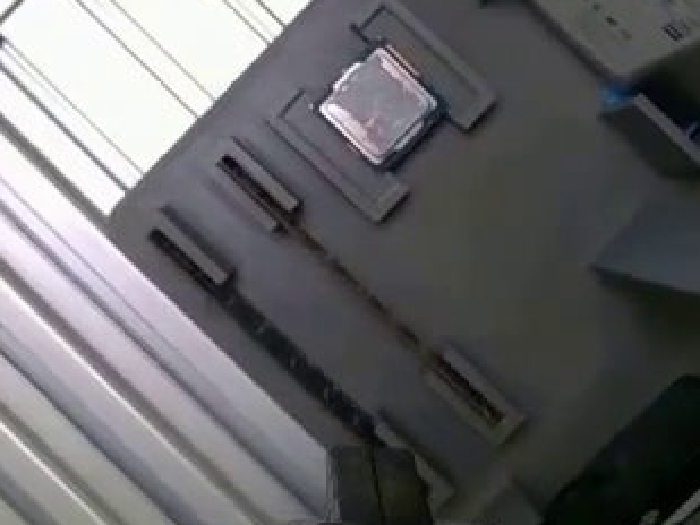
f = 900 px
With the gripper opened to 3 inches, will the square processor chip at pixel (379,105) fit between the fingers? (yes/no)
yes

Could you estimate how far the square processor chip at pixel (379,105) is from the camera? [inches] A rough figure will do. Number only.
13

